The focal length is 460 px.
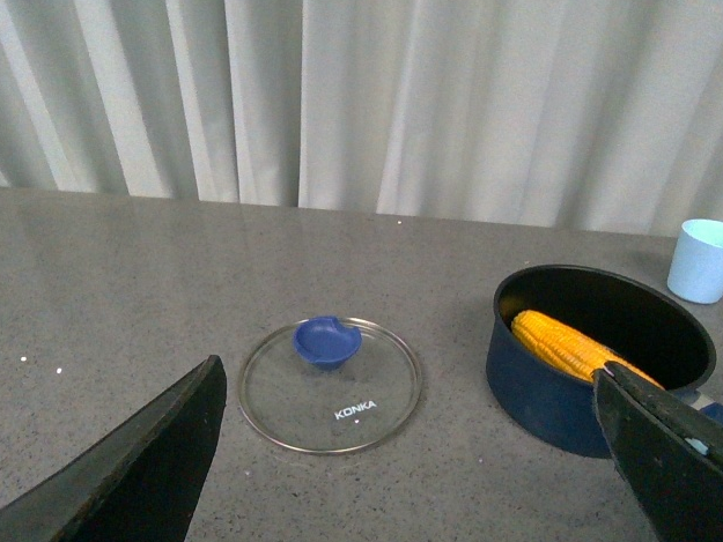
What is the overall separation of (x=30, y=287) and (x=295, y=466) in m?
0.435

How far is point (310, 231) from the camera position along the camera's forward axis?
69.9 cm

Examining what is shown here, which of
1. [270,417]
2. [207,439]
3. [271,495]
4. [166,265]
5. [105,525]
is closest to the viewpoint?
[105,525]

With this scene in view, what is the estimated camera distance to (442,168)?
72.3 centimetres

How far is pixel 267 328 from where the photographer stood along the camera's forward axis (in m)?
0.497

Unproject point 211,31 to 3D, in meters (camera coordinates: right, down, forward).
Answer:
(-0.208, -0.332, 0.641)

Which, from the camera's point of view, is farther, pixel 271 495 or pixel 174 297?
pixel 174 297

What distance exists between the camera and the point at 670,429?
77 mm

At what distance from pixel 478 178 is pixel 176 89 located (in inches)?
18.80

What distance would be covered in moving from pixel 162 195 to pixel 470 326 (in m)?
0.574

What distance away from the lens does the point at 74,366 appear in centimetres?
44.3

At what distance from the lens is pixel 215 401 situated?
0.309 ft

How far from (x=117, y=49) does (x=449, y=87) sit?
468 mm

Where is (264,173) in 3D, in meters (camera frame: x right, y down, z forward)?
(-0.154, -0.154, 0.738)

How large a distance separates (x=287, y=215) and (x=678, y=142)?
57.2cm

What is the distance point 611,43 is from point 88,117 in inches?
31.00

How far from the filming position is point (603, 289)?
1.464 ft

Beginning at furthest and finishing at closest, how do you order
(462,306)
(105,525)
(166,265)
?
(166,265)
(462,306)
(105,525)

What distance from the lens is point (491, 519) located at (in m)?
0.318

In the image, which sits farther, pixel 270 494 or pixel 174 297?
pixel 174 297

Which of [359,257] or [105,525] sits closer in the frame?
[105,525]

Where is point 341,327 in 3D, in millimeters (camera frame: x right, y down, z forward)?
(-18, 51, 418)

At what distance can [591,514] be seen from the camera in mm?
322
